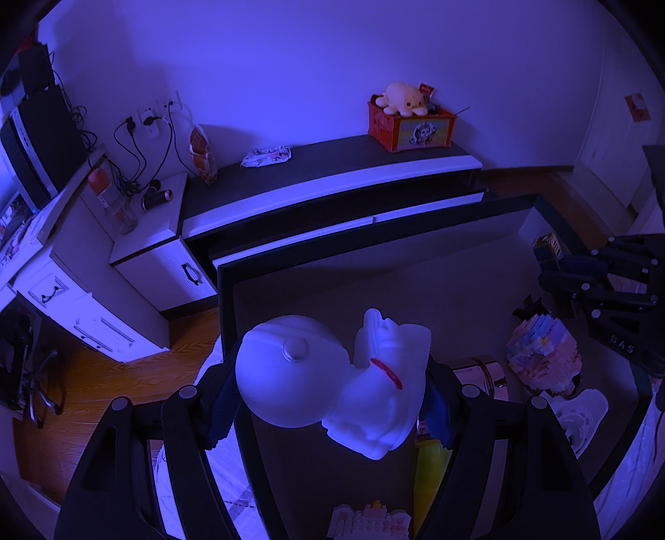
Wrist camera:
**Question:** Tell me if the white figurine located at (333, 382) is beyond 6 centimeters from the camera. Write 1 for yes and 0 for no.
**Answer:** 1

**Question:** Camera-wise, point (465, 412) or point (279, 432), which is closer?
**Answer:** Point (465, 412)

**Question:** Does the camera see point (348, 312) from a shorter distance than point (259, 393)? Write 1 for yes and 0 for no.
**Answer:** 0

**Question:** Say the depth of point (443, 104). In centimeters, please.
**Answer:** 97.4 centimeters

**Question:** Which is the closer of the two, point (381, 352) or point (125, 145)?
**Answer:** Point (381, 352)

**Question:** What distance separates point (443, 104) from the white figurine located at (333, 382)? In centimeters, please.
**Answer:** 137.9 centimeters

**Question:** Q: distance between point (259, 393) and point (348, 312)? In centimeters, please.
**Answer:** 10.4 centimeters

